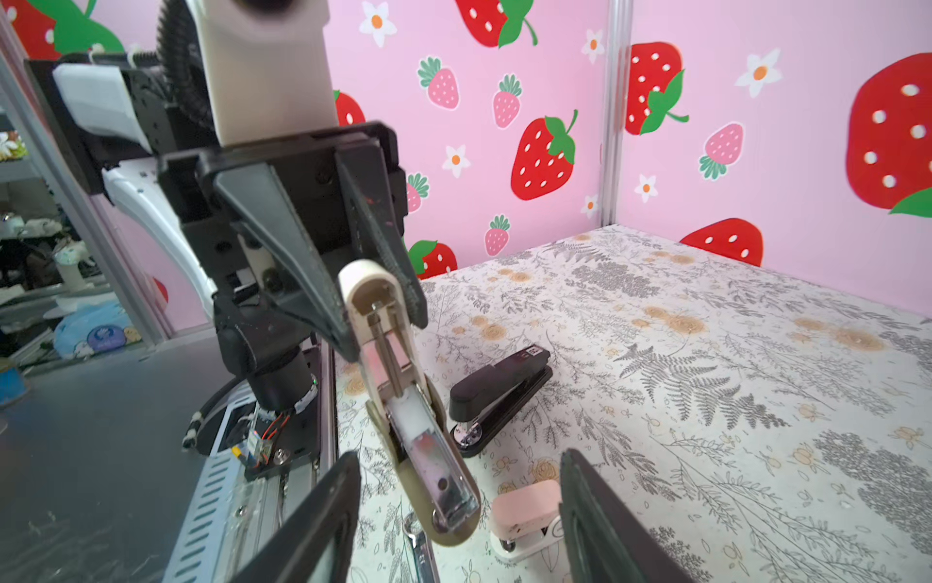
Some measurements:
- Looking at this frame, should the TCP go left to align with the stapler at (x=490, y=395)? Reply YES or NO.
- NO
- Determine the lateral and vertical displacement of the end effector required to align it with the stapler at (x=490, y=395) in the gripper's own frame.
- Shift 3 cm right and 15 cm down.
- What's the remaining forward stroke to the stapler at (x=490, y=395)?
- 18 cm along the approach axis.
